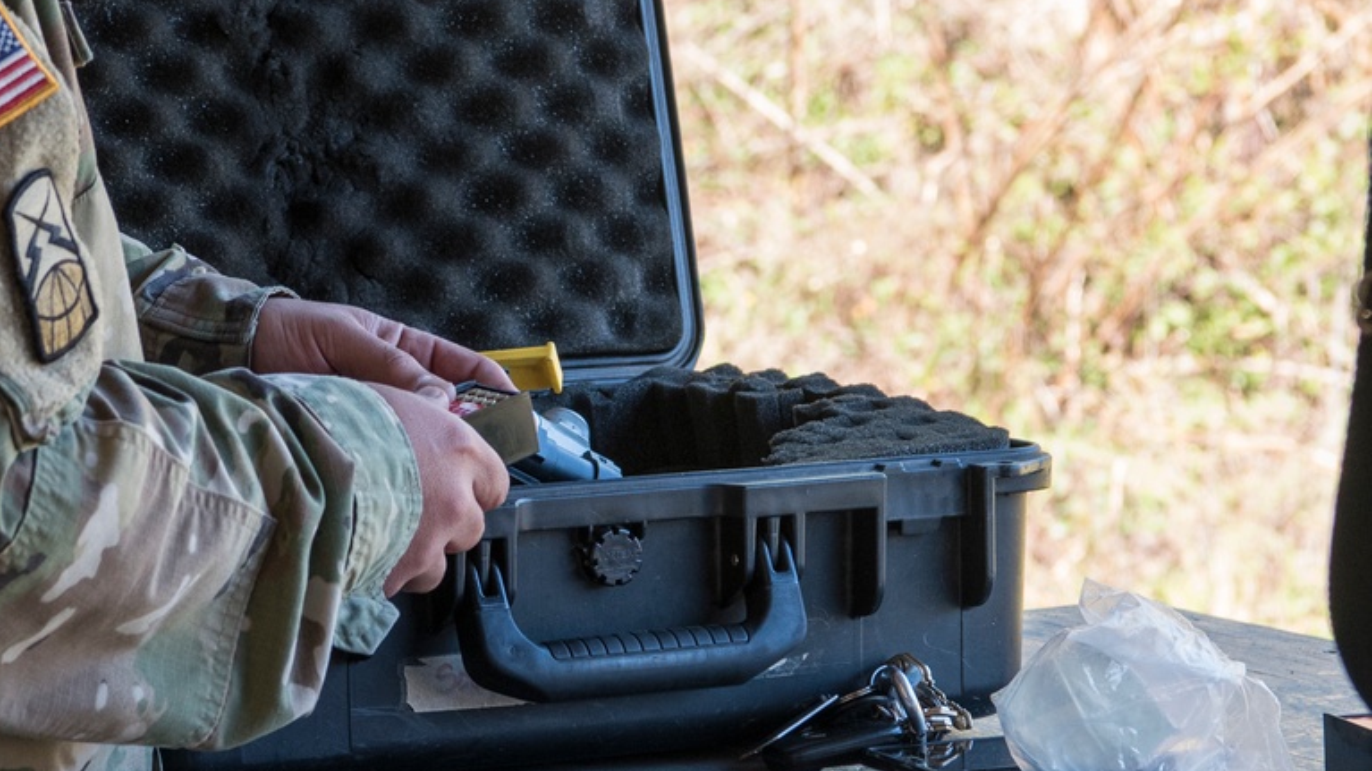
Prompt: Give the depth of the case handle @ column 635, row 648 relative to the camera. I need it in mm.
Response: 1661 millimeters

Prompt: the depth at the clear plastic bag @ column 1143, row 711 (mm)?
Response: 1633 millimeters

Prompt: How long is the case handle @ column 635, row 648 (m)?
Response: 0.178 meters

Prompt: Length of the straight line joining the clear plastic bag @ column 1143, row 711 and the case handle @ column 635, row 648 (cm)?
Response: 26.3 centimeters

